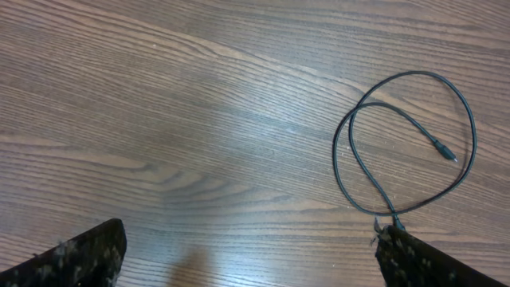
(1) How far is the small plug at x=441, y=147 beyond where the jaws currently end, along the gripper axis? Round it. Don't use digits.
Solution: twenty-four centimetres
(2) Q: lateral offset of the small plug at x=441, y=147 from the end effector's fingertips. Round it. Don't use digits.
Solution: twenty-six centimetres right
